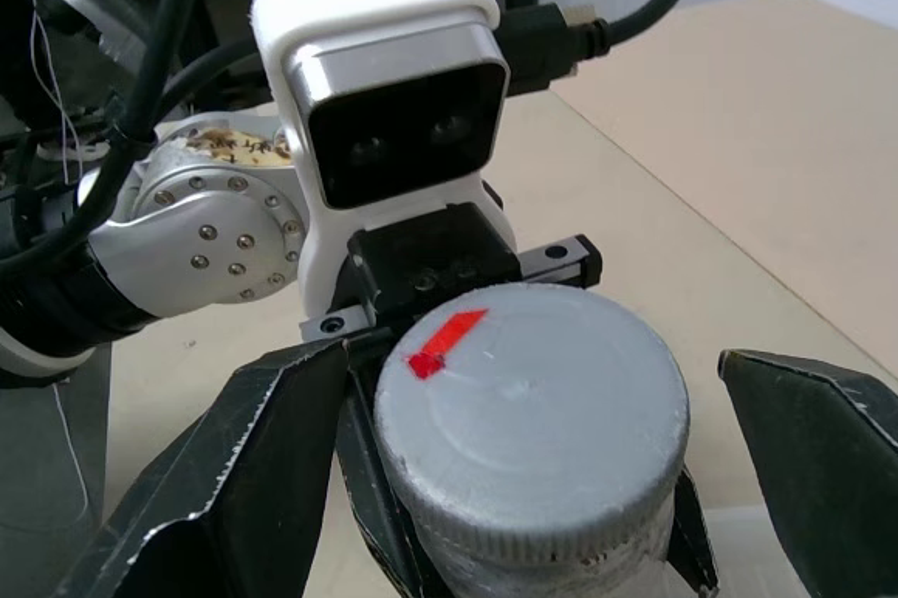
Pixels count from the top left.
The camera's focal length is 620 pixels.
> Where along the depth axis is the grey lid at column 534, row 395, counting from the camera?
9.1 centimeters
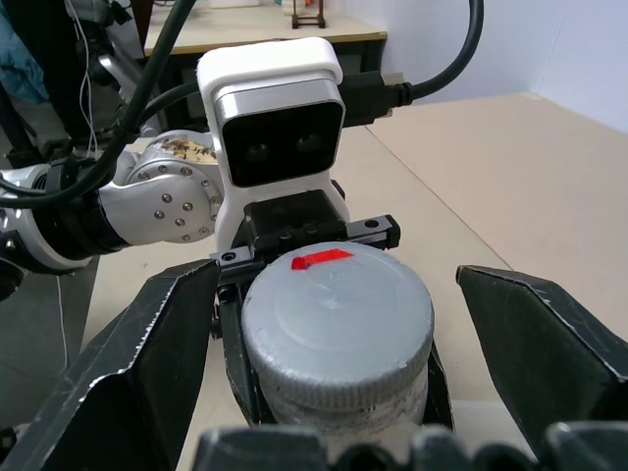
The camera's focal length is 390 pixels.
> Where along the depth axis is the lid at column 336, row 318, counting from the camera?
9.0 centimeters
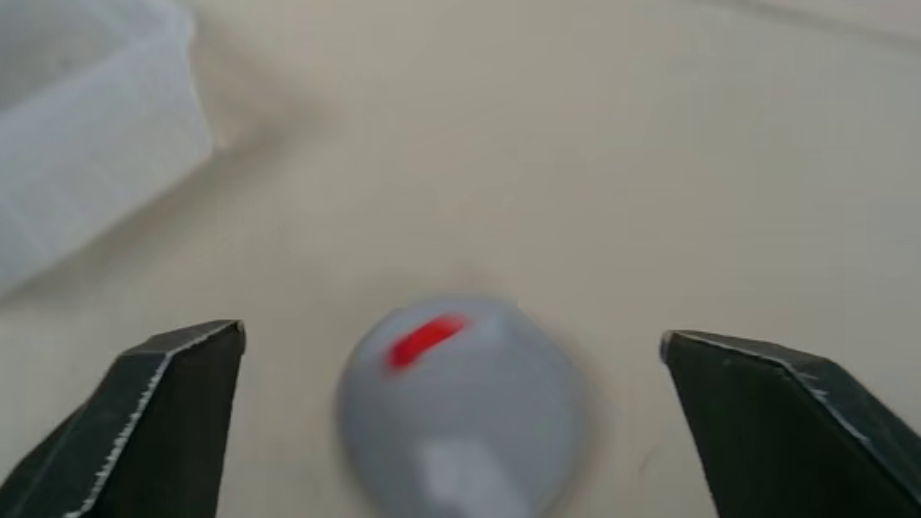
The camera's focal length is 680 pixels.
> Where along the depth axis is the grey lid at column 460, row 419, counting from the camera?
16.1 centimeters
